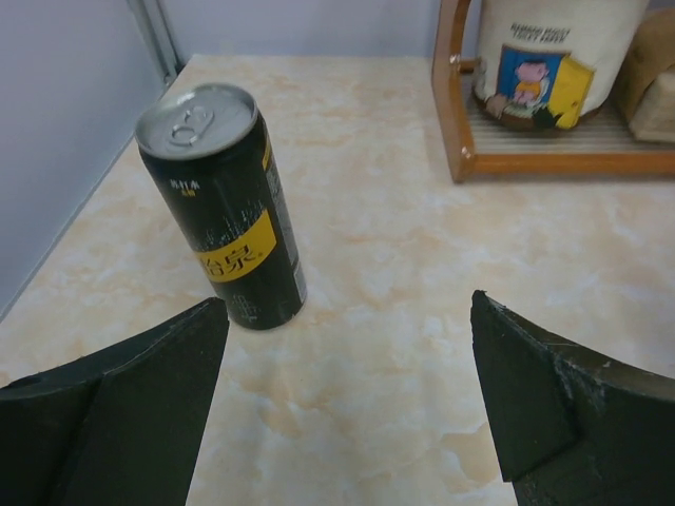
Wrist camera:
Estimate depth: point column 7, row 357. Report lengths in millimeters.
Roughly 269 millimeters from the viewpoint.
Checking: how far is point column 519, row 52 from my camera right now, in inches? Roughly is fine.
Roughly 13 inches.
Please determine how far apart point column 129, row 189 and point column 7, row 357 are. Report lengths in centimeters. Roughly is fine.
Best guess: 17 centimeters.
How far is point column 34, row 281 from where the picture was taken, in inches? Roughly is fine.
The depth is 12 inches.
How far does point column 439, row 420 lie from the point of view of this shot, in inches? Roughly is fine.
The depth is 9 inches.
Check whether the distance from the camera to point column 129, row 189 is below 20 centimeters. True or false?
False.
